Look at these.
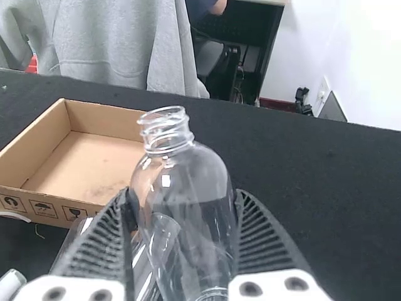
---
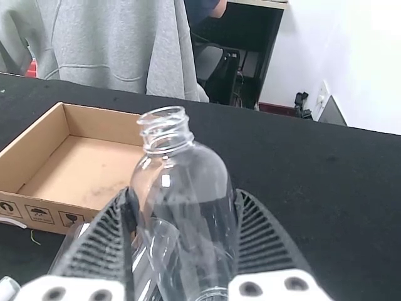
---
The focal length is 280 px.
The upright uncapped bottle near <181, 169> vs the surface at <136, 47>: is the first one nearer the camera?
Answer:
yes
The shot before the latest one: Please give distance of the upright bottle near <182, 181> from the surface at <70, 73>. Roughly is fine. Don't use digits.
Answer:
twenty-seven inches
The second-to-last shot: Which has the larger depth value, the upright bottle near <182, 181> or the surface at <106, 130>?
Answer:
the surface at <106, 130>
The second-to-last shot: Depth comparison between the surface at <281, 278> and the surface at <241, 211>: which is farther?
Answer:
the surface at <241, 211>
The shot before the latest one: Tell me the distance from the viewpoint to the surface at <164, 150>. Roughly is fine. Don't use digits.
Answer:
four inches
